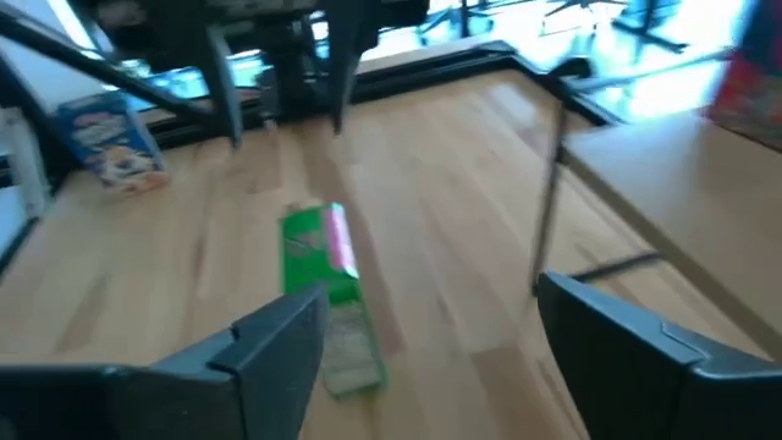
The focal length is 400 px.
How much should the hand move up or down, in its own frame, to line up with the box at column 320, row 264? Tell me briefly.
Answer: It's 45 millimetres down.
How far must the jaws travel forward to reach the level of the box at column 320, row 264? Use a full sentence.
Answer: For the fingertips to be even with the box at column 320, row 264, the arm must advance 103 millimetres.
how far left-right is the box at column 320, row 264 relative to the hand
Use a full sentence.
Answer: The sideways correction needed to align the end effector with the box at column 320, row 264 is 54 millimetres left.
